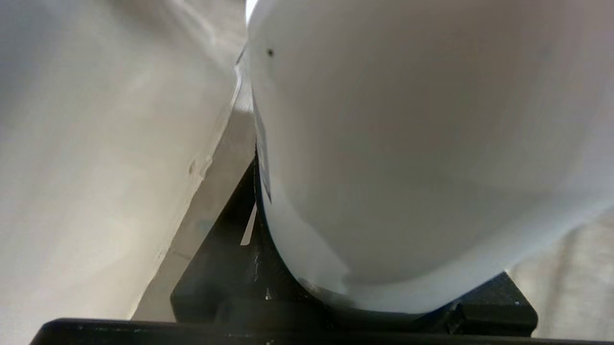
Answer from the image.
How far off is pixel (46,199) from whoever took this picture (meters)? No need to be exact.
0.33
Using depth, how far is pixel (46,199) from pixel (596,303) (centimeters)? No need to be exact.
64
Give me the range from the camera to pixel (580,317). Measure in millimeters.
358
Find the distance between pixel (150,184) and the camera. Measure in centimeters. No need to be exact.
36
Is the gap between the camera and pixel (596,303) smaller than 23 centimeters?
no
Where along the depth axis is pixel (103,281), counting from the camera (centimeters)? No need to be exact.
34
